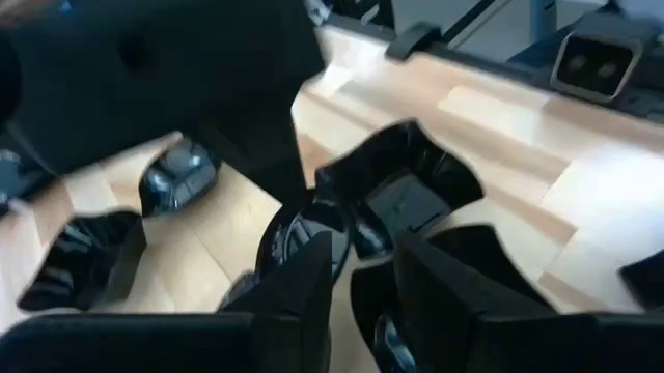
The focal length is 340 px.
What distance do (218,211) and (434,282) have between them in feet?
0.847

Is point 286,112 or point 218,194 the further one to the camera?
point 218,194

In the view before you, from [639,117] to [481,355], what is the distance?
26.5 cm

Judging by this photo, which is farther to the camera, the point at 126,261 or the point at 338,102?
the point at 338,102

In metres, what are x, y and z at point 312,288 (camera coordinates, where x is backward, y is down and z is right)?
(-0.069, 0.020, -0.004)

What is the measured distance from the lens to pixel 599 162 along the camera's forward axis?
22.0 centimetres

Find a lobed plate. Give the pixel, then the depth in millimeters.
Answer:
(399, 192), 253 millimeters

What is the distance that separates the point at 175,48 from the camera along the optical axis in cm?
6.5

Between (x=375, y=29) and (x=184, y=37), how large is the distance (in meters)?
0.371

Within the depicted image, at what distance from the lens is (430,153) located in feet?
0.773

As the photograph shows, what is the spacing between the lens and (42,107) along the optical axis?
6.4 cm

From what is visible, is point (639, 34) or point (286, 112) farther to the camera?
point (639, 34)

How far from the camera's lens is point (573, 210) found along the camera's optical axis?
20.8cm

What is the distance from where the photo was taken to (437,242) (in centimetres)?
19.1

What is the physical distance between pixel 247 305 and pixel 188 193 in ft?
0.899

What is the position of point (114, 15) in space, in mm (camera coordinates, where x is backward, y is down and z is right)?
(-61, -32, -40)

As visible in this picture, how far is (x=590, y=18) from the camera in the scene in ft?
0.729

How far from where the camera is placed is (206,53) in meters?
0.066
